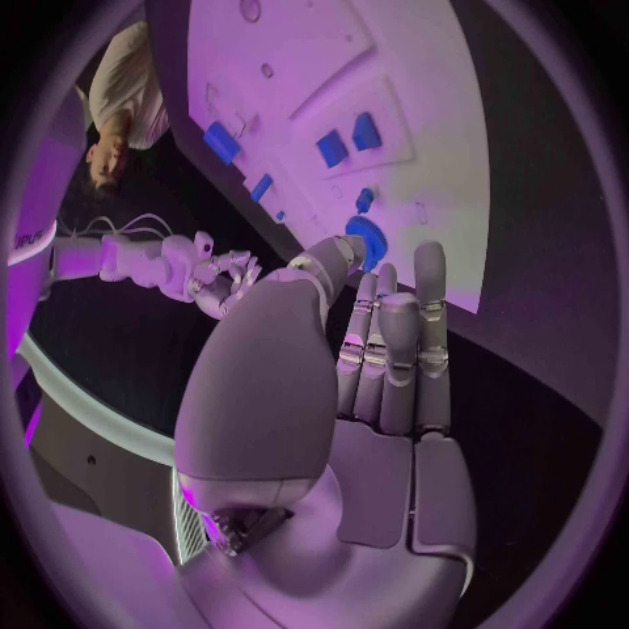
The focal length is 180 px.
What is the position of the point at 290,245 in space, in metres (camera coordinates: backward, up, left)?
(-0.583, 0.188, 0.091)

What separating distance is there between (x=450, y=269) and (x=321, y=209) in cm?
18.7

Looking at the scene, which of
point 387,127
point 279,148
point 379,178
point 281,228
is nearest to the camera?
point 387,127

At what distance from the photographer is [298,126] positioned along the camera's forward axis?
5.57 inches

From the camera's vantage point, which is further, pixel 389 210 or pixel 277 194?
pixel 277 194

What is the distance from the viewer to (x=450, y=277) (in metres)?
0.169

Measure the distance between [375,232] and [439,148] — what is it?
114 millimetres

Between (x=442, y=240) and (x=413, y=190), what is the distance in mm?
51

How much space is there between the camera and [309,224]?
32.1cm

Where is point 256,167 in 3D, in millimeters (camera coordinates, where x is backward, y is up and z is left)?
(-246, 196, 101)

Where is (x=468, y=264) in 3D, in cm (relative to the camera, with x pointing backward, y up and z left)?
(-13.5, 4.0, -15.0)

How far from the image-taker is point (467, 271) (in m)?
0.143

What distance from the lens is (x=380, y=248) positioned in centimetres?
20.4

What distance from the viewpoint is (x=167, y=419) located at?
1292mm

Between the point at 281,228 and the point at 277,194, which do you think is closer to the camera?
the point at 277,194

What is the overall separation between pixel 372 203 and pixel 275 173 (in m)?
0.146

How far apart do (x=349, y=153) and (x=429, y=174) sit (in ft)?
0.225

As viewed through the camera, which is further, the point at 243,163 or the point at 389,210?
the point at 243,163

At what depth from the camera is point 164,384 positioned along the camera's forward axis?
1.149 meters

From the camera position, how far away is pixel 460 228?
115mm

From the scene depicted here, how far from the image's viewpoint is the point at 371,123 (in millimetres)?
94

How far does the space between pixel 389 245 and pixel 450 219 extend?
0.093m

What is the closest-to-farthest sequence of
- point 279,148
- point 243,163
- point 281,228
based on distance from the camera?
point 279,148, point 243,163, point 281,228
